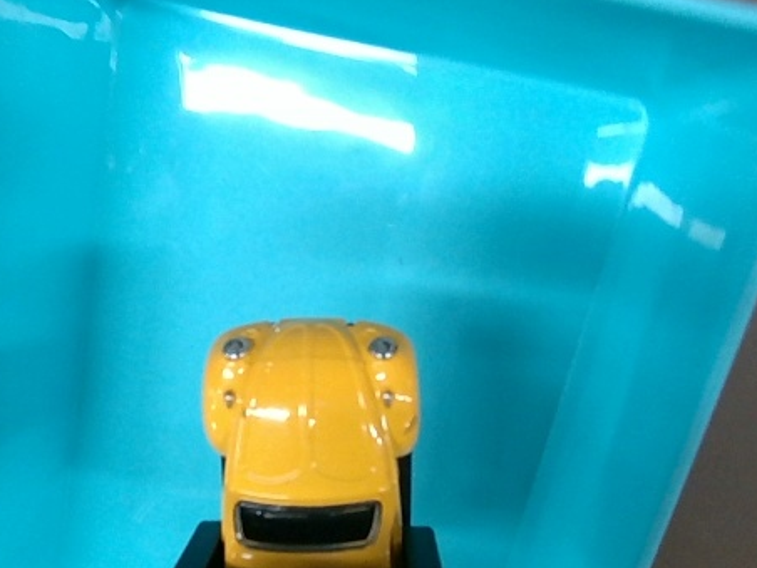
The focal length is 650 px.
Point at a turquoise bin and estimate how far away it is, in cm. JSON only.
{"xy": [180, 134], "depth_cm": 27.6}
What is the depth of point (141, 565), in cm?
33.6
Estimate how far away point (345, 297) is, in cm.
29.0
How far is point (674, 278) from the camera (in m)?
0.216
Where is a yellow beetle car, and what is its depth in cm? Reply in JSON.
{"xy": [310, 399], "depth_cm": 13.5}
